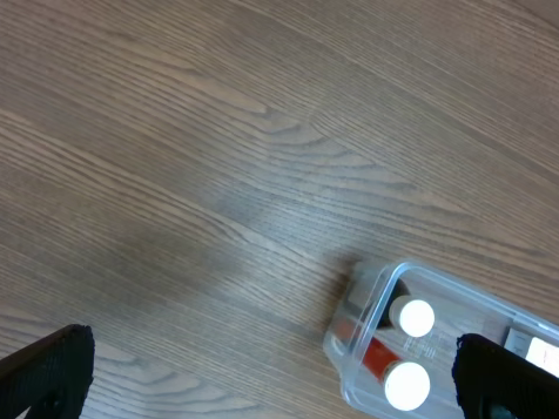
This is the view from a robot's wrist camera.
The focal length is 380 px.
In the plane perpendicular to the gripper's axis, the tool must move to align with the white cap at column 405, row 380 by 9.5 centimeters right and 15.7 centimeters down.
